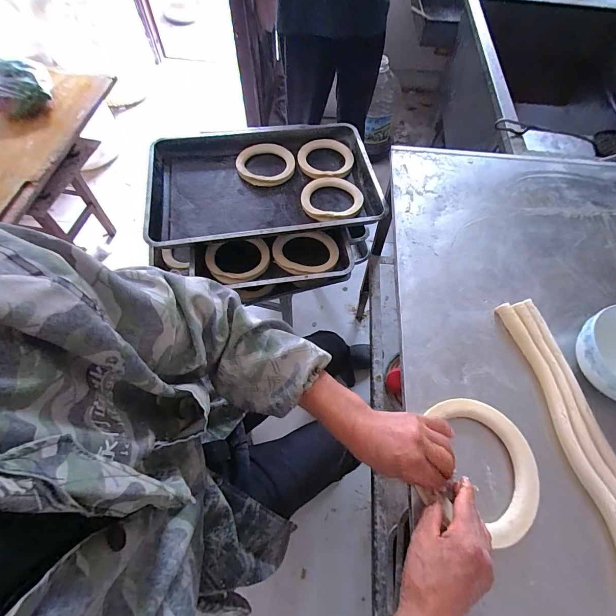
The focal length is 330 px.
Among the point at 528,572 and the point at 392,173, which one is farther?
the point at 392,173

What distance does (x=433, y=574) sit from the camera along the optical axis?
0.316m

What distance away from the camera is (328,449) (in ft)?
2.238

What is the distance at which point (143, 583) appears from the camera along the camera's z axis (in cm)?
30.1

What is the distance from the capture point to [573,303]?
570 mm

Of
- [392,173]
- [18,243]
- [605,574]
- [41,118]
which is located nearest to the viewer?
[18,243]

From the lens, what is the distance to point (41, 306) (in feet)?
0.725

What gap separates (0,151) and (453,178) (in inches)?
62.24

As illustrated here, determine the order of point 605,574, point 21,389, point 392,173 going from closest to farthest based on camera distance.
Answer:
point 21,389 → point 605,574 → point 392,173

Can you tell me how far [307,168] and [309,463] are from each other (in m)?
0.805

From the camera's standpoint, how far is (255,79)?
6.709 ft

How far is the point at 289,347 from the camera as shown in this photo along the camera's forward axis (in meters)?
0.429

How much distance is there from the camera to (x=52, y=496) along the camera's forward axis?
195mm

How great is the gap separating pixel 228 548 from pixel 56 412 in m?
0.404

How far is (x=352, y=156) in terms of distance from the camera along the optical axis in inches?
40.21

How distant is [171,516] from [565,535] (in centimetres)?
48.2

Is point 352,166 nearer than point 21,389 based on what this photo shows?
No

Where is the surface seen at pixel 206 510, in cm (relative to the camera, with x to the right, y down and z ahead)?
(-14.9, 30.1, 50.3)

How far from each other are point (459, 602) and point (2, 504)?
36.0 centimetres

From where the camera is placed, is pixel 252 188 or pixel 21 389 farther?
pixel 252 188

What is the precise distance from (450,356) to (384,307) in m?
1.045

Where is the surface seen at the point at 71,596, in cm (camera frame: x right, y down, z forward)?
(-14.6, 17.9, 21.5)

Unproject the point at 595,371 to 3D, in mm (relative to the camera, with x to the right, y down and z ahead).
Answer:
(414, 91, 455)
